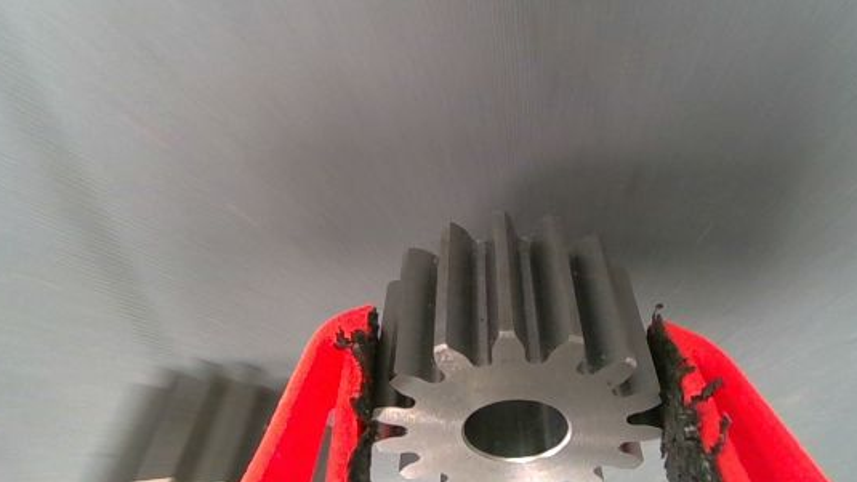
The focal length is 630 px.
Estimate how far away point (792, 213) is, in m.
0.123
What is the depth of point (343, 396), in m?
0.077
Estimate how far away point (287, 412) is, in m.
0.071
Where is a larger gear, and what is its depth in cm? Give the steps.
Pixel: (516, 365)
Edge pixels: (380, 349), (653, 367)
Span in pixels = sqrt((653 - 380)**2 + (367 - 349)**2) = 274 px
Physical span ~ 3.7 cm
Depth = focal length * physical span / span in pixels = 630 * 3.7 / 274 = 8.5 cm
